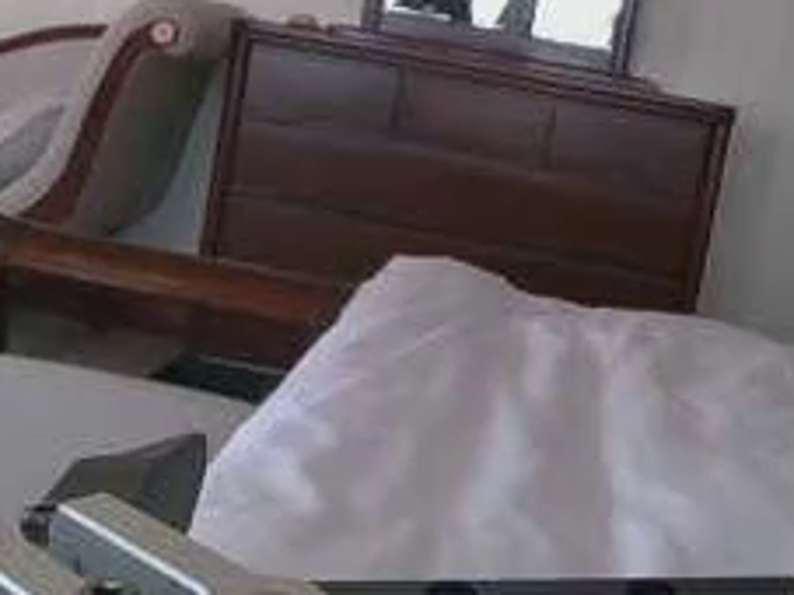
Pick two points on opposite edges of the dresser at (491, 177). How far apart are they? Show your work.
Actual size ≈ 111.6 cm
Edges: (223, 134), (713, 213)
Size in the image = √((713 − 223)² + (213 − 134)²) = 496 px
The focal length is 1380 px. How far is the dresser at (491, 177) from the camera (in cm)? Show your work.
Distance from the camera = focal length × actual size ÷ size in the image = 1380 × 111.6 ÷ 496 = 310.5 cm
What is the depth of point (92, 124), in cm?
287.9
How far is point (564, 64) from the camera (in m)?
3.518
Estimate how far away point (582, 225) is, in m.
3.089
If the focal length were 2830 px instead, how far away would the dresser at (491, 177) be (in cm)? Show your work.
Distance from the camera = focal length × actual size ÷ size in the image = 2830 × 111.6 ÷ 496 = 636.8 cm
